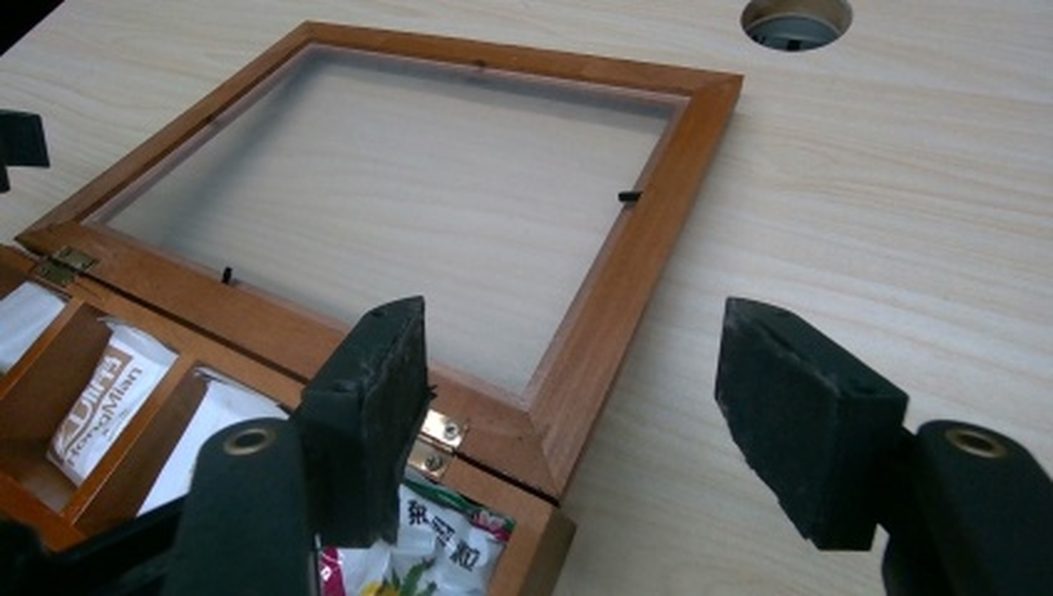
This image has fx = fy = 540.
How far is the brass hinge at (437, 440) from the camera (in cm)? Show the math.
Real span ≈ 1.6 cm
Edge pixels: (421, 473), (449, 418)
Span in pixels = √((449 − 421)² + (473 − 418)²) = 62 px
Distance = focal length × real span ÷ span in pixels = 540 × 1.6 ÷ 62 = 13.9 cm
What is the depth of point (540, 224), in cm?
23.6
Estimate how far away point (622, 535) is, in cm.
17.3
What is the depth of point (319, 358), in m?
0.17
